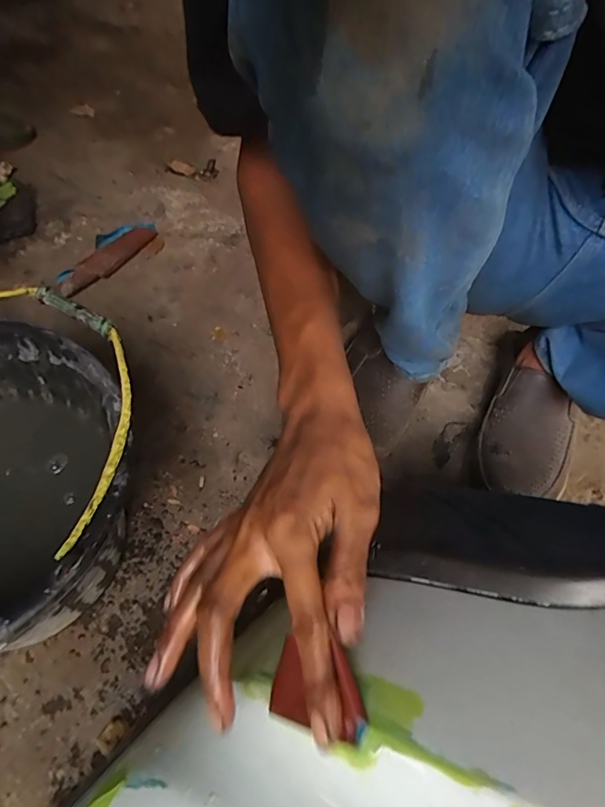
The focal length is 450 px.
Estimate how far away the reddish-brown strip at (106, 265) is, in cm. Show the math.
Opposite edges: (60, 294), (149, 223)
Physical size ≈ 17.5 cm
Size in the image = √((149 − 60)² + (294 − 223)²) = 114 px
Distance = focal length × physical size ÷ size in the image = 450 × 17.5 ÷ 114 = 69.1 cm
